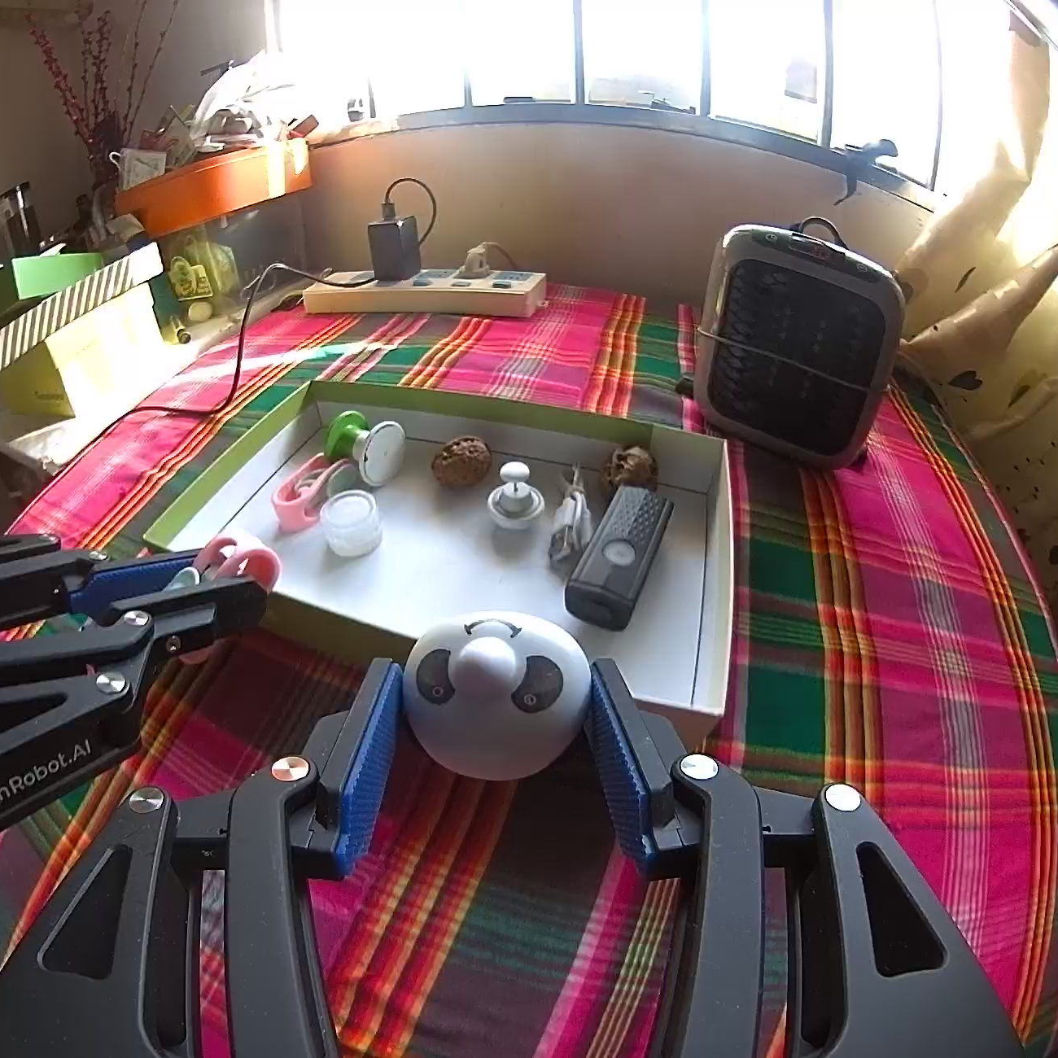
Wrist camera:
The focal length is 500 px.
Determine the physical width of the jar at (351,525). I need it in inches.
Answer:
1.1
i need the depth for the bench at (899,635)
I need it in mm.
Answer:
178
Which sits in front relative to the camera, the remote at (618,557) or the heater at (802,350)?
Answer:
remote
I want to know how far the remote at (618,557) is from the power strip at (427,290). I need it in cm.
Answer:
36.7
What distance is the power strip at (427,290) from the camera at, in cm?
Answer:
43.6
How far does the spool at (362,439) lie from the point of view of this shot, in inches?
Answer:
9.7
